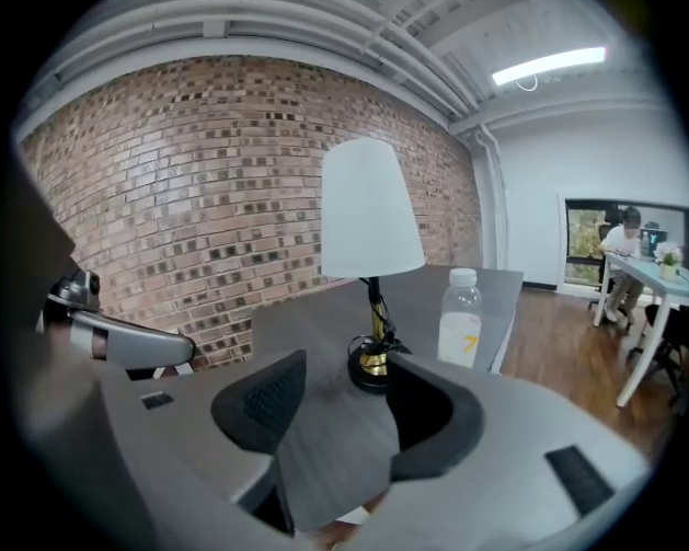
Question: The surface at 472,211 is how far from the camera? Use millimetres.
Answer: 1975 millimetres

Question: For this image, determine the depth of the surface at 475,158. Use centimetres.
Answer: 190.0 centimetres

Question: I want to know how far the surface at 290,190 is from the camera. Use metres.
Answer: 0.766 metres

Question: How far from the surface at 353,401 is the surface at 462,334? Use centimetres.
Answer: 20.5 centimetres

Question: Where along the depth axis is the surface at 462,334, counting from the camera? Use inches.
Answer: 8.4 inches

